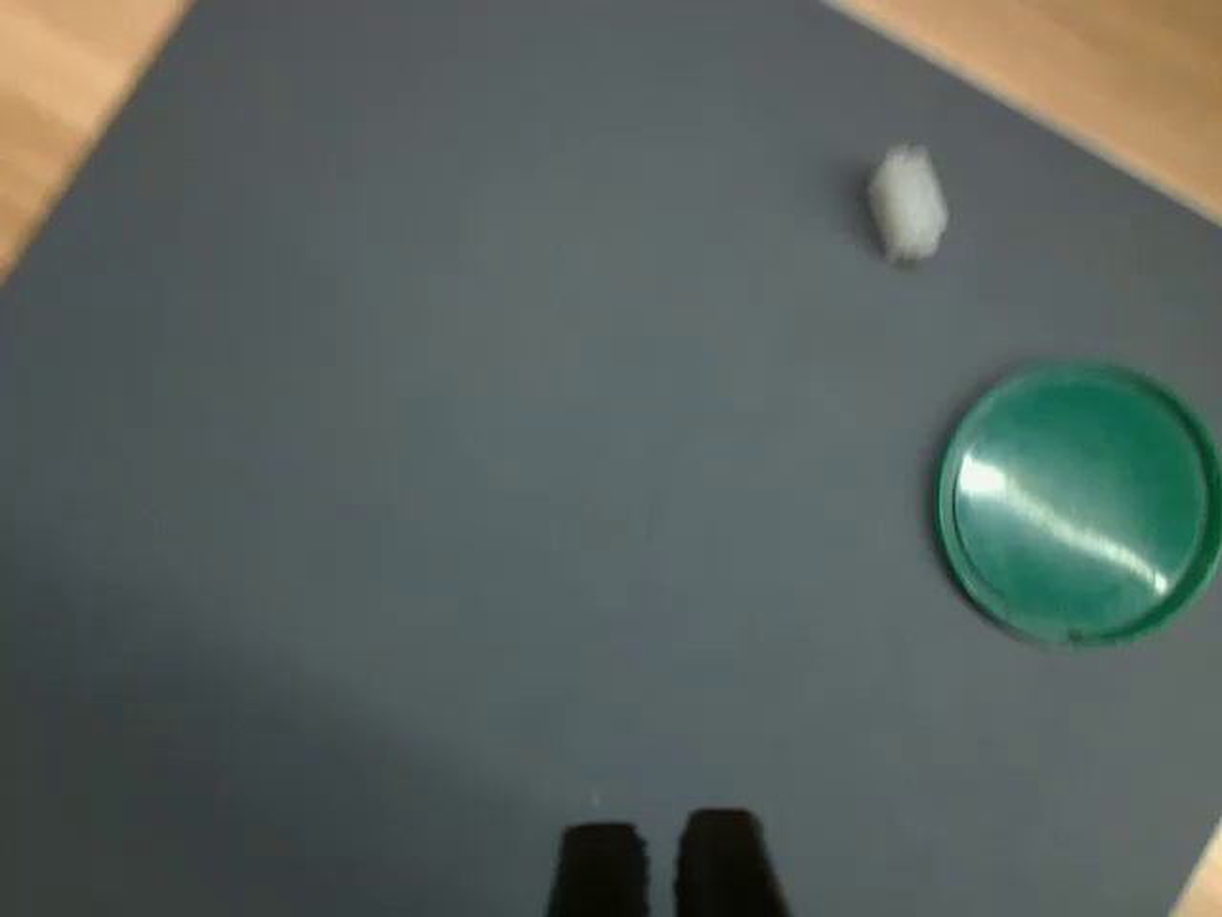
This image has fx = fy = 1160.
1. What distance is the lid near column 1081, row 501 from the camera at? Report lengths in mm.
358 millimeters
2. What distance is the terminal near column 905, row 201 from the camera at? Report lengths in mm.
347 millimeters
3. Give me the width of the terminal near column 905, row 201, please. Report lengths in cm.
2.2 centimeters
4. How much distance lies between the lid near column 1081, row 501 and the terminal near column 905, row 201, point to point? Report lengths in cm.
10.6 centimeters
